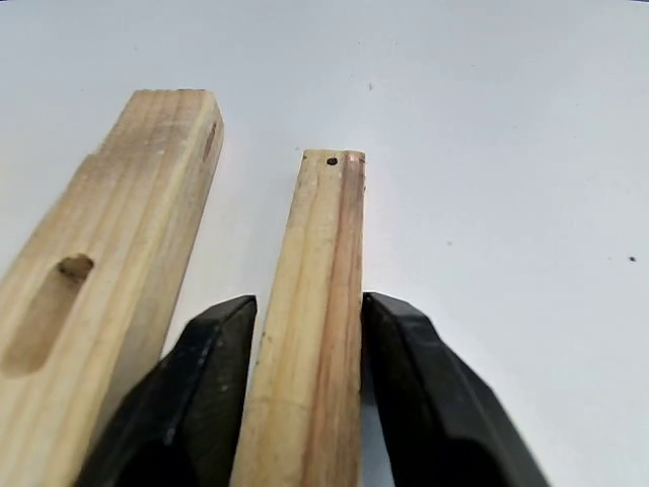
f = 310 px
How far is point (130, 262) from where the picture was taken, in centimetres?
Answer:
8.9 centimetres
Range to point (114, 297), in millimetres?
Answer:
84 millimetres
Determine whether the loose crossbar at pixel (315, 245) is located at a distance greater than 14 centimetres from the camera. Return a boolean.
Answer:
false
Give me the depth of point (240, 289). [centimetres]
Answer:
11.5 centimetres
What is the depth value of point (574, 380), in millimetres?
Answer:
95 millimetres
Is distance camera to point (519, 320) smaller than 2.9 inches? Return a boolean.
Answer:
false
